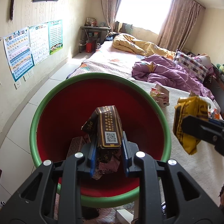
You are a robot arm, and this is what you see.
please estimate depth for the dark brown carton at <110, 127>
No need to be exact.
11 cm

Which of pixel <154, 47> and pixel <107, 38> is the camera farther from?
Pixel <107, 38>

Between pixel <107, 38> and the dark brown carton at <110, 127>, how far is it? No need to be exact.
235 cm

For pixel <62, 135> and pixel <200, 102>, which is farther from the camera?
Pixel <62, 135>

Where along the depth axis is pixel <148, 49>, counting from the camera? No need to be exact.
151 cm

If I'm looking through this camera, how far away is pixel <174, 146>? No need to be exact.
21 cm

Could you estimate how far pixel <133, 56> is from the camera? No need to be exact.
143 cm

distance from pixel <200, 102> to pixel <154, 47>? No need to be exact.
192 cm

